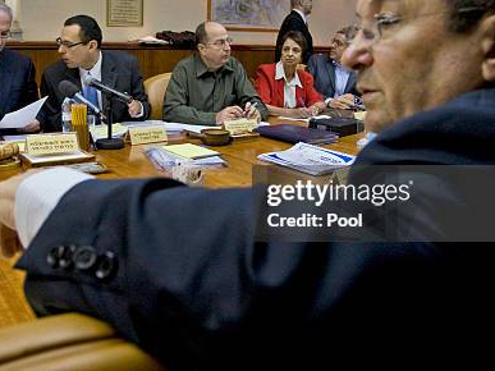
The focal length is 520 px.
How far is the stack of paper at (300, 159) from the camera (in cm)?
177.8
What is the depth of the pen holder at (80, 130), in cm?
194.2
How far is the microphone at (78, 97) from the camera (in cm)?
201.6
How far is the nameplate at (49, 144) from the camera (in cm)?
181.0
